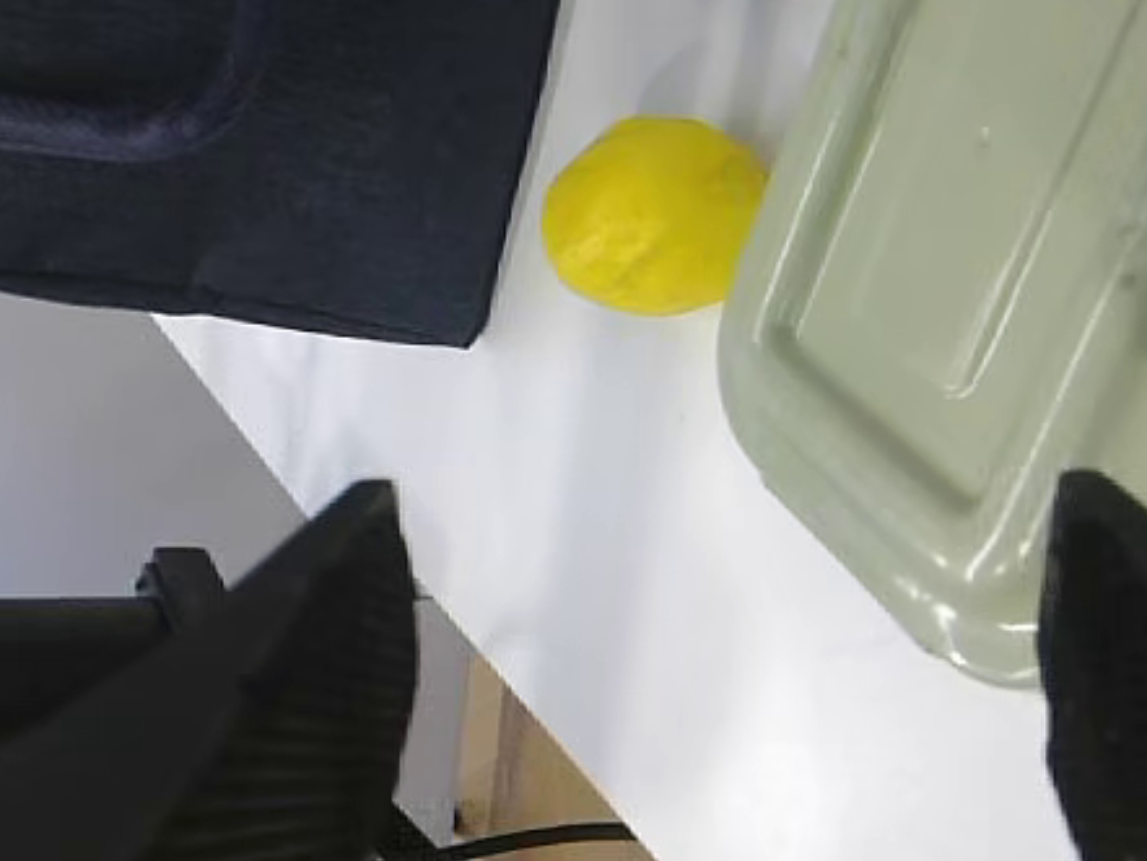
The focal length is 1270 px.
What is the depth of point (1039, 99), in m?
0.178
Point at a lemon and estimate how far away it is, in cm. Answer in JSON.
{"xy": [647, 224], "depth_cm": 29.4}
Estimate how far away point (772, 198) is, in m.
0.226
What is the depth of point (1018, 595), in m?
0.173
